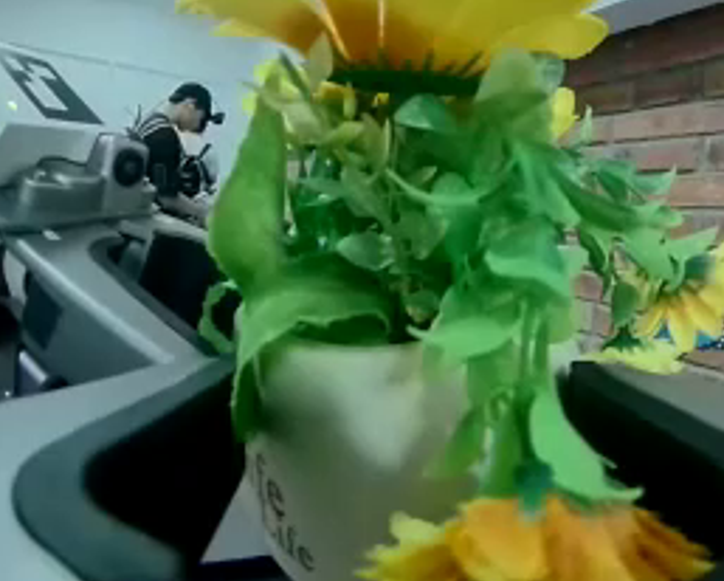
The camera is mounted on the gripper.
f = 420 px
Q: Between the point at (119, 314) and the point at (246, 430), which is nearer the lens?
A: The point at (246, 430).
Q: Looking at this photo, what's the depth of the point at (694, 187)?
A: 20.2in.
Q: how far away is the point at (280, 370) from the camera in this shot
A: 3.2in.
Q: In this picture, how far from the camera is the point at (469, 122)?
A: 2.7in.
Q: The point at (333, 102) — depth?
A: 2.9in.
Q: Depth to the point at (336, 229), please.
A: 3.2in.
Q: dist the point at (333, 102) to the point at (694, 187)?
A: 26.4in.
